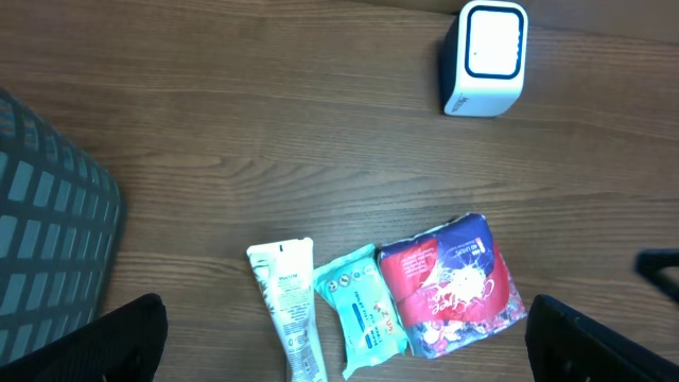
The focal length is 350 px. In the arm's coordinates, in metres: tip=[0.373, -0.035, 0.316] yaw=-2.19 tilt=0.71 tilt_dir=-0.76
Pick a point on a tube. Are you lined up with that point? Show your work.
Tube: pixel (281, 259)
Going straight down, the gripper lands at: (306, 285)
Error right in the picture ≈ -0.029 m
Error up in the picture ≈ 0.029 m
Picture right, in the arm's axes = (cos(yaw), sin(yaw)) = (cos(-2.19), sin(-2.19)) = (-0.580, -0.814)
Picture up, in the arm's axes = (-sin(yaw), cos(yaw)) = (0.814, -0.580)
Move = error right * picture right + error up * picture up = -0.029 * (-0.580, -0.814) + 0.029 * (0.814, -0.580) = (0.040, 0.007) m
Goal = tip + move = (0.373, -0.035) + (0.040, 0.007) = (0.413, -0.028) m
Length of the move = sqrt(0.040^2 + 0.007^2) = 0.041 m
Lined up (within 0.02 m)? 0.041 >= 0.02, so no
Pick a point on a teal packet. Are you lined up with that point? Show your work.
Teal packet: pixel (350, 284)
Going straight down, the gripper lands at: (306, 285)
Error right in the picture ≈ 0.049 m
Error up in the picture ≈ 0.002 m
Picture right, in the arm's axes = (cos(yaw), sin(yaw)) = (cos(-2.19), sin(-2.19)) = (-0.580, -0.814)
Picture up, in the arm's axes = (-sin(yaw), cos(yaw)) = (0.814, -0.580)
Move = error right * picture right + error up * picture up = 0.049 * (-0.580, -0.814) + 0.002 * (0.814, -0.580) = (-0.027, -0.041) m
Goal = tip + move = (0.373, -0.035) + (-0.027, -0.041) = (0.346, -0.076) m
Length of the move = sqrt((-0.027)^2 + (-0.041)^2) = 0.049 m
Lined up (within 0.02 m)? 0.049 >= 0.02, so no
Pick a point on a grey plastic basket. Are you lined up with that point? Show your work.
Grey plastic basket: pixel (62, 206)
Going straight down, the gripper lands at: (306, 285)
Error right in the picture ≈ -0.196 m
Error up in the picture ≈ 0.060 m
Picture right, in the arm's axes = (cos(yaw), sin(yaw)) = (cos(-2.19), sin(-2.19)) = (-0.580, -0.814)
Picture up, in the arm's axes = (-sin(yaw), cos(yaw)) = (0.814, -0.580)
Move = error right * picture right + error up * picture up = -0.196 * (-0.580, -0.814) + 0.060 * (0.814, -0.580) = (0.163, 0.125) m
Goal = tip + move = (0.373, -0.035) + (0.163, 0.125) = (0.536, 0.090) m
Length of the move = sqrt(0.163^2 + 0.125^2) = 0.205 m
Lined up (within 0.02 m)? 0.205 >= 0.02, so no
